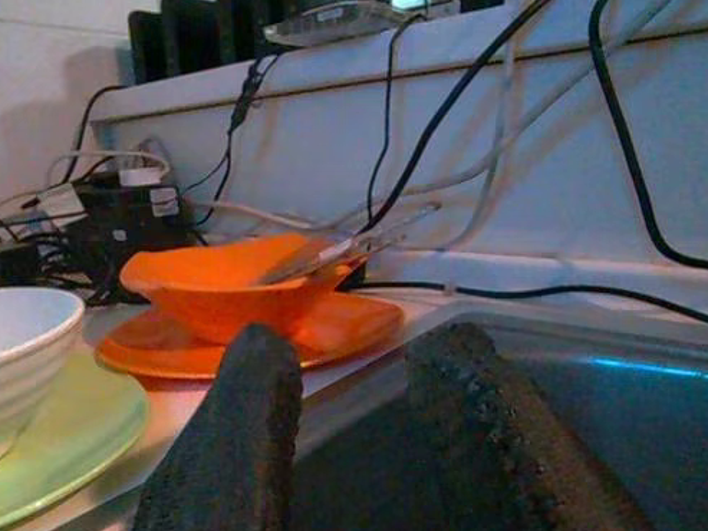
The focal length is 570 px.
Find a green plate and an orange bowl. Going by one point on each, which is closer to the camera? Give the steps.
Green plate: at (92, 415), depth ~ 32.0 cm
Orange bowl: at (217, 271), depth ~ 51.3 cm
Compare the depths: 32.0 < 51.3
Closer: green plate
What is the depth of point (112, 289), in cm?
58.2
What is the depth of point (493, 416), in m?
0.071
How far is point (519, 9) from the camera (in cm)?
41.5
